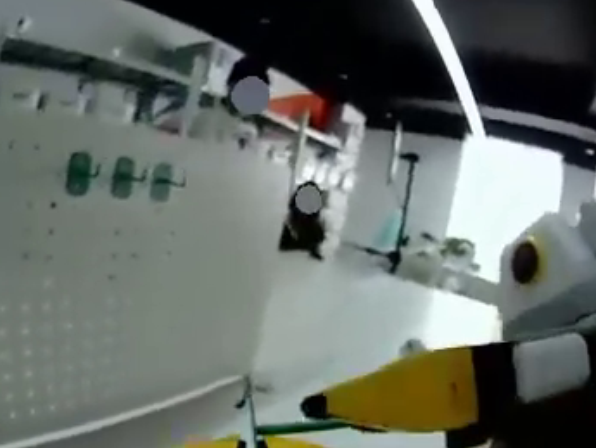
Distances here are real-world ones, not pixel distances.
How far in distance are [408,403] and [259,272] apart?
0.494 m

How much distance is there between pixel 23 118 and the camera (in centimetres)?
25.2

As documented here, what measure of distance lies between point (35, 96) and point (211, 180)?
1929mm

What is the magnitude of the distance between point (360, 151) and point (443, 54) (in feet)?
9.820

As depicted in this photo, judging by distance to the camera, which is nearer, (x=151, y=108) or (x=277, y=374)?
(x=277, y=374)

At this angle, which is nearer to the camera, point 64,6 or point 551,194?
point 64,6

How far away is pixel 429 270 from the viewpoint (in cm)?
319.8

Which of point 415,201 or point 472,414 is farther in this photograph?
point 415,201

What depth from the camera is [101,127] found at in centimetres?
32.2

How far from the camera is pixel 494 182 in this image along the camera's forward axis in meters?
5.143

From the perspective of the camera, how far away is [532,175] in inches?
192.09

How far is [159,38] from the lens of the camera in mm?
2883

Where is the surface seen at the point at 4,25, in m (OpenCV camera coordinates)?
(-1.556, -1.200, 1.337)

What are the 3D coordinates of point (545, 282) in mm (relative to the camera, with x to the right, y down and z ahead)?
(126, 25, 153)

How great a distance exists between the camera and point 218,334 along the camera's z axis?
52.9 centimetres

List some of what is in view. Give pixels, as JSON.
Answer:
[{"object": "green hook assembly", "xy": [284, 426]}]

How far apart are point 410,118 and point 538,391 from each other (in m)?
6.331

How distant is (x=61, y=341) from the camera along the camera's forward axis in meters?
0.318
